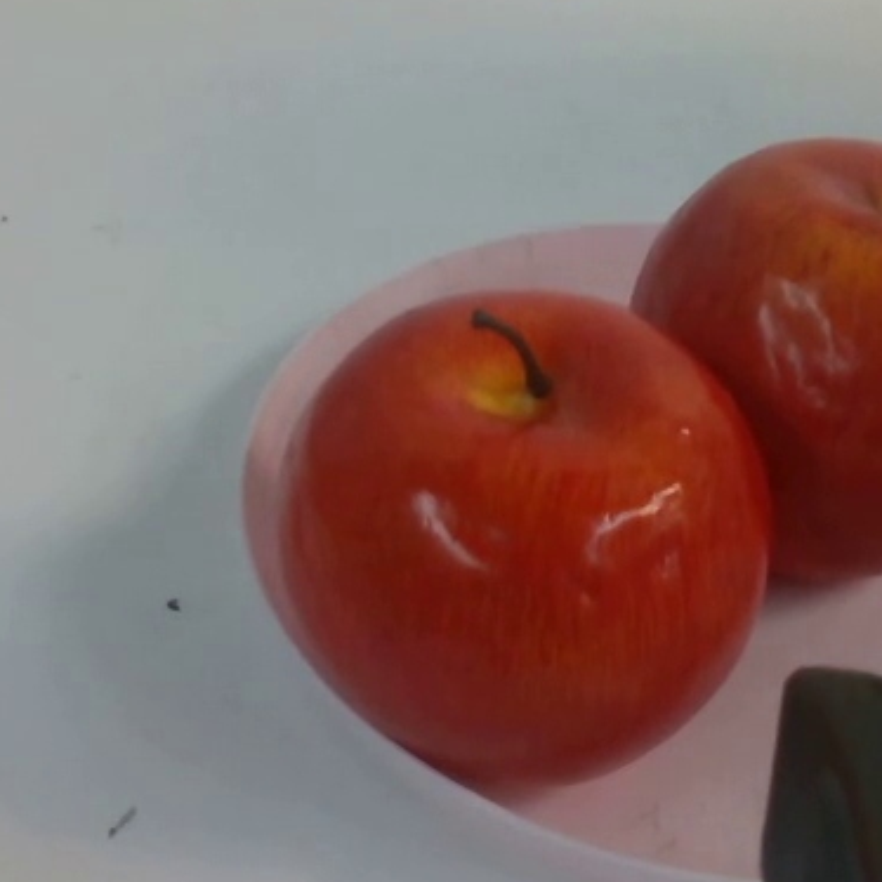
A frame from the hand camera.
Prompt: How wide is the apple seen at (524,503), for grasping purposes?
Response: 8 centimetres

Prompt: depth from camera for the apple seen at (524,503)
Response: 20 centimetres

